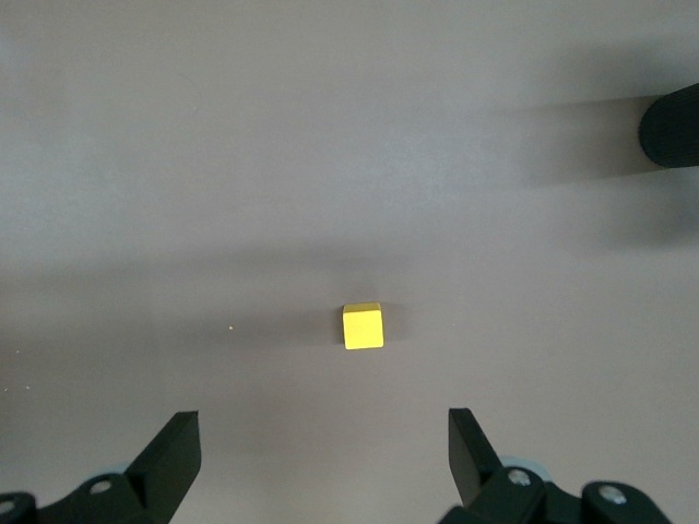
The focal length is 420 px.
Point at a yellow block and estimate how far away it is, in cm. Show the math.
Position in the image: (363, 322)
Opposite edges: (344, 327), (381, 324)
Size in pixels = √((381 - 344)² + (327 - 324)²) = 37 px
Physical size ≈ 4.8 cm
Distance = focal length × physical size / size in pixels = 420 × 4.8 / 37 = 54.5 cm
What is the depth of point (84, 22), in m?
0.539
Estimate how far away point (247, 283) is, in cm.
58.3
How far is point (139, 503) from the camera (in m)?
0.098
